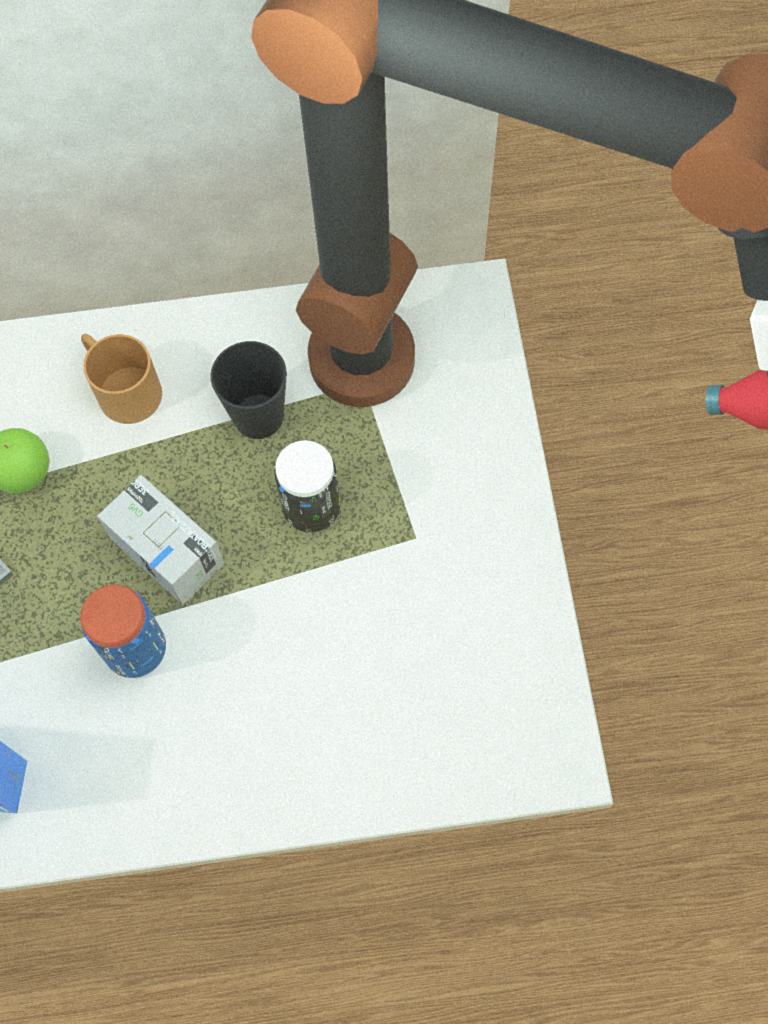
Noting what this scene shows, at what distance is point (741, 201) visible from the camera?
1.119m

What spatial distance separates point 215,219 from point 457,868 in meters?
1.171

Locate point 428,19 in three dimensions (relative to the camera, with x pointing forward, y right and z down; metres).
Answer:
(1.063, 0.036, -0.399)

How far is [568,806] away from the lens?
56.91 inches

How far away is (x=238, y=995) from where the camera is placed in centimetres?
219.2

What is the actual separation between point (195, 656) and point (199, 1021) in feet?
3.121

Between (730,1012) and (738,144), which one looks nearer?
(738,144)

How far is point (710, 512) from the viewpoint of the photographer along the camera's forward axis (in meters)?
2.501

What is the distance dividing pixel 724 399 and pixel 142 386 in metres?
0.678

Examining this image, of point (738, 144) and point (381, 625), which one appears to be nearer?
point (738, 144)

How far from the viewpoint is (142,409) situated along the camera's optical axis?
1.606 metres

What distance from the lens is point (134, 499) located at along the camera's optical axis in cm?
150.8

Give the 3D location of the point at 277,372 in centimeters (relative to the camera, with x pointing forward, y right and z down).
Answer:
(156.8, -12.7, -16.7)

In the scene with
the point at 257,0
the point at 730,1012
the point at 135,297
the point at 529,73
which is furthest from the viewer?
the point at 730,1012

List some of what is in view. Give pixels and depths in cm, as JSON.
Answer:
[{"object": "box", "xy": [161, 539], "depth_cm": 148.9}]

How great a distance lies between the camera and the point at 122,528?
149.5 cm

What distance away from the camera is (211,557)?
4.948ft

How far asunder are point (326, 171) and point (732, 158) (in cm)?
37.7
